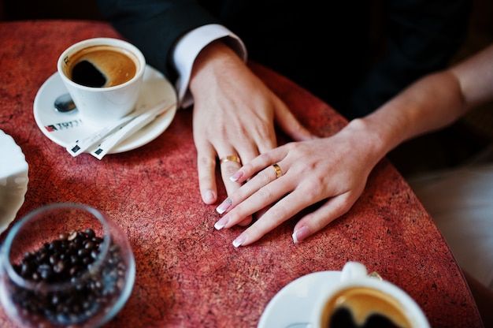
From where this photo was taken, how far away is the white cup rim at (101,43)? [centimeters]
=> 61.6
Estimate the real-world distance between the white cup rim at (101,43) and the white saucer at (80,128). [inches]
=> 3.6
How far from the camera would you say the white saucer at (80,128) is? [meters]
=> 0.593
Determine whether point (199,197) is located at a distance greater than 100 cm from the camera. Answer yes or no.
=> no
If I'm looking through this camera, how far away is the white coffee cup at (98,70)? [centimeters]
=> 59.6
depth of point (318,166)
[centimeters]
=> 58.9
